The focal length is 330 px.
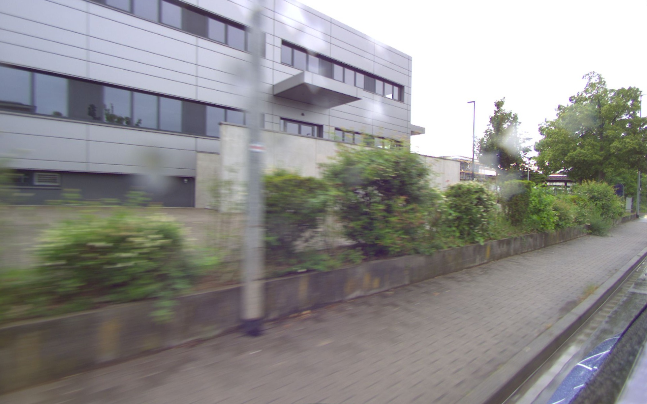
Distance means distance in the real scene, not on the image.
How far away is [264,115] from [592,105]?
32410 millimetres

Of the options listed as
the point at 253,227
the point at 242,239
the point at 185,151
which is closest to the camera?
the point at 253,227

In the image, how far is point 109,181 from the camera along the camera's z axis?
513 inches

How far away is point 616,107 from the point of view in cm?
2574

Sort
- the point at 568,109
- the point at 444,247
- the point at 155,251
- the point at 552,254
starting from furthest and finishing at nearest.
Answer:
1. the point at 568,109
2. the point at 552,254
3. the point at 444,247
4. the point at 155,251

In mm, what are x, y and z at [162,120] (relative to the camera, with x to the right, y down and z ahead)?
(-12831, -6150, 27472)

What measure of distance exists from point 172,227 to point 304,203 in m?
1.42

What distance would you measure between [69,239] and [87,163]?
39.4 ft

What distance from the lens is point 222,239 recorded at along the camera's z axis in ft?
11.8

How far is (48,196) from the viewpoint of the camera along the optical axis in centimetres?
1182

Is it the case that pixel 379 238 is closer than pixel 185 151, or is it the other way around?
pixel 379 238

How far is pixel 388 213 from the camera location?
4665 millimetres

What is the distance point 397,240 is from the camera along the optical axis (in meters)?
4.87

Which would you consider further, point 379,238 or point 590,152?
point 590,152

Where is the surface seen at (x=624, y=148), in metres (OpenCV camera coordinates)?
(22.95, -3.58, 25.11)

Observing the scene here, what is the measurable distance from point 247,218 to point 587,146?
33.2m

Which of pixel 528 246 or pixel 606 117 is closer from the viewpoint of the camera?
pixel 528 246

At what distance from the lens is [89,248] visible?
8.57 ft

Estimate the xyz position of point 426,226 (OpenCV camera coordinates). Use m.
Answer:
(1.89, 0.48, 5.90)

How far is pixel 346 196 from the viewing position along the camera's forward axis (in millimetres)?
5034

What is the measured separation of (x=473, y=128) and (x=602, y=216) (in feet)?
20.1

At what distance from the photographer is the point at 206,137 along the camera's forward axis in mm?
15233

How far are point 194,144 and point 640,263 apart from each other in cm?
1534
